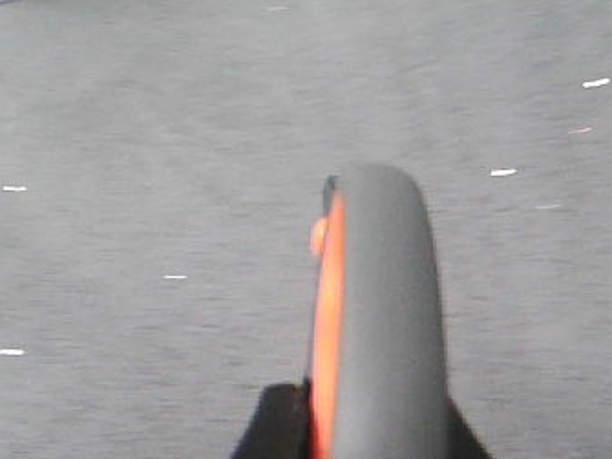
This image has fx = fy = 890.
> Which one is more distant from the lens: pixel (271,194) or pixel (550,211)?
pixel (271,194)
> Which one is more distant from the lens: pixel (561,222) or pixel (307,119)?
pixel (307,119)
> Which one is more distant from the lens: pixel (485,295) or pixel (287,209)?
pixel (287,209)
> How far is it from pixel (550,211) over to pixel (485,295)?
around 7.0 cm
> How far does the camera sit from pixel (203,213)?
around 64.3 cm
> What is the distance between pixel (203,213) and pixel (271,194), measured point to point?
around 5.2 cm
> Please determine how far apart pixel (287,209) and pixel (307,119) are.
around 9.8 cm
